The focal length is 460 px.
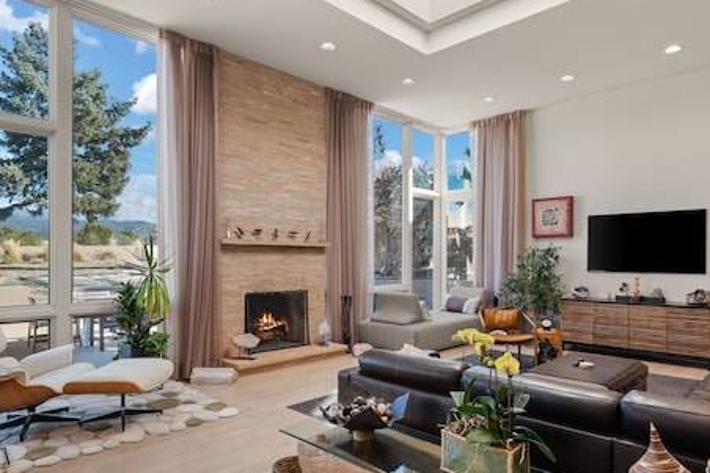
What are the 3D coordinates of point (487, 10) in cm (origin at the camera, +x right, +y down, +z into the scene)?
(130, -219, 452)

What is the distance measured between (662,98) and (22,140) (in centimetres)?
690

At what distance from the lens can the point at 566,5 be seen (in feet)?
13.2

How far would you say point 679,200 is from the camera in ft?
17.8

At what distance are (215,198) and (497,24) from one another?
11.0 feet

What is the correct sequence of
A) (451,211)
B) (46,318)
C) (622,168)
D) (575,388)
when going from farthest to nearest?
(451,211)
(622,168)
(46,318)
(575,388)

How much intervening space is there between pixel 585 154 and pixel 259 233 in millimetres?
4540

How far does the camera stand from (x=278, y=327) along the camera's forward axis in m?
5.77

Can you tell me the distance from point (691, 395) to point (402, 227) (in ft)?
16.9

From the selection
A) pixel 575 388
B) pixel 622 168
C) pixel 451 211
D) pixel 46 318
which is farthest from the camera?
pixel 451 211

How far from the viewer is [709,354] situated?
473cm

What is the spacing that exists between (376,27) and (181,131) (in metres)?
2.20

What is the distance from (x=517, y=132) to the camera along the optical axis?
6939 millimetres

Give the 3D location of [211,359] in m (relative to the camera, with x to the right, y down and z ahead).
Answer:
(-1.50, 1.30, 4.93)

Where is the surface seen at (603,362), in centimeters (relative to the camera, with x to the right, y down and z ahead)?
(195, 99, 343)

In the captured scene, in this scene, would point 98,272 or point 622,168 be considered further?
point 622,168

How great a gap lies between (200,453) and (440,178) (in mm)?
6313

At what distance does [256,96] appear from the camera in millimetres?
5595

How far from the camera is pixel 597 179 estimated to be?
20.3 feet

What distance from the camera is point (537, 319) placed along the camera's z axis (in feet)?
20.6

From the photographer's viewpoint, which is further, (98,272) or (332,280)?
(332,280)

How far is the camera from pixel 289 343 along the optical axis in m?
5.81
